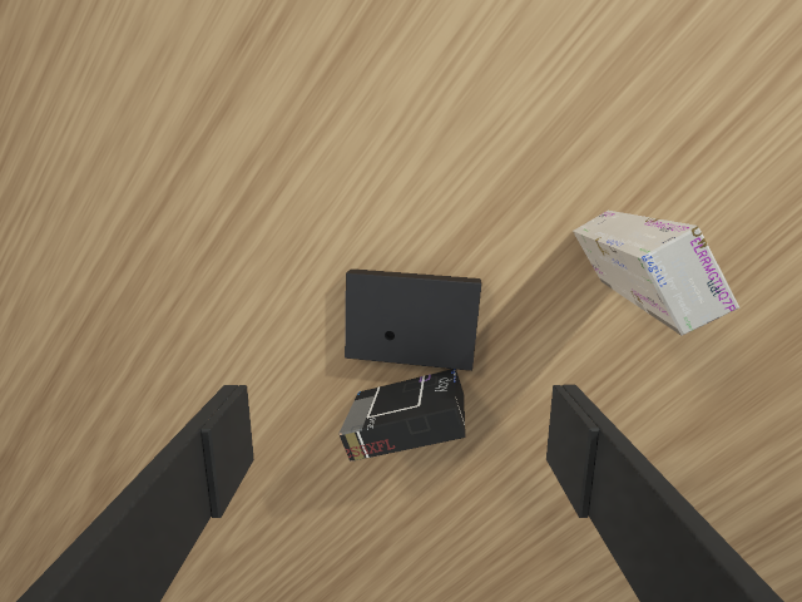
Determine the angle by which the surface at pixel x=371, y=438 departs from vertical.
about 90 degrees
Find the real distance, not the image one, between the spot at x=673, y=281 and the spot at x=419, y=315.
about 128 millimeters
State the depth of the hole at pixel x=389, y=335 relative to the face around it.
about 7 millimeters
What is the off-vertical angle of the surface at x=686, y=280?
about 90 degrees
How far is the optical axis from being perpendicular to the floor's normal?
about 73 degrees
